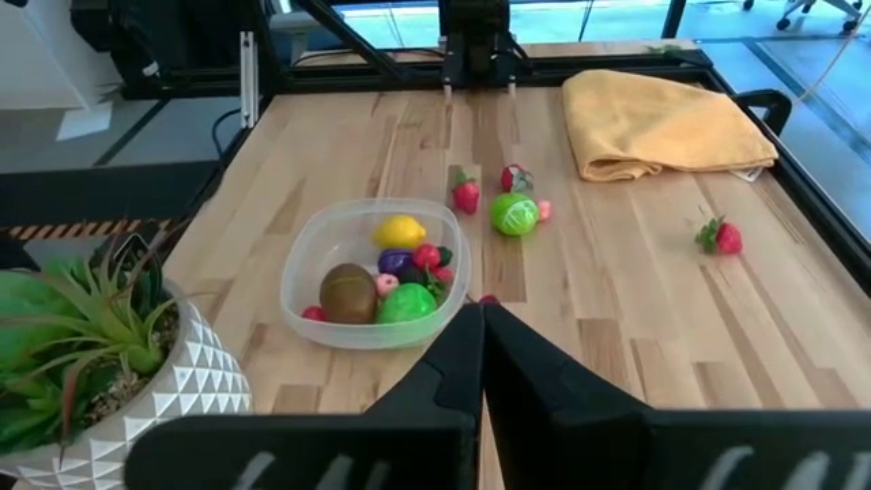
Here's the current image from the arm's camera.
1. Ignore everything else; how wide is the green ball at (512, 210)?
5.0 centimeters
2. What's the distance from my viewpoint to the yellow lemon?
43.4 centimeters
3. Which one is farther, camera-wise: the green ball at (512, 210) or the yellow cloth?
the yellow cloth
